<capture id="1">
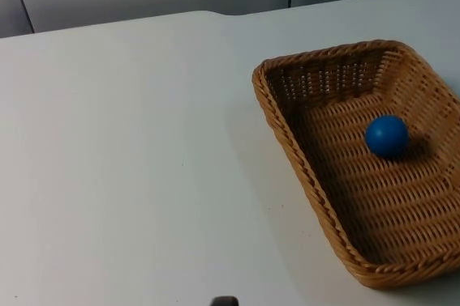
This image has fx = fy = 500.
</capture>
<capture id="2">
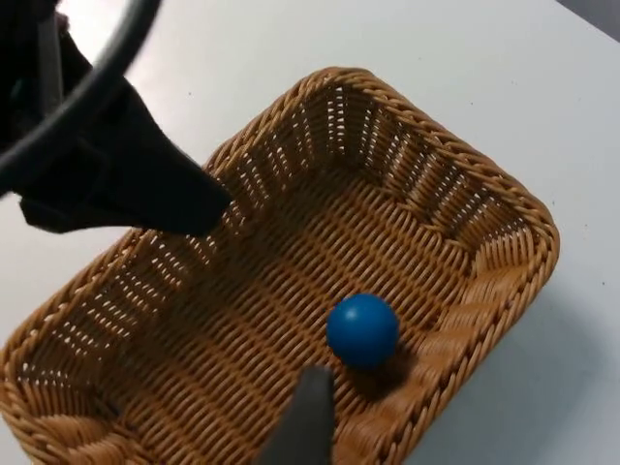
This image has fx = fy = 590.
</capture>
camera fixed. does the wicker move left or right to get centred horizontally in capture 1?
left
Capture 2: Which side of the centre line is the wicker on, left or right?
left
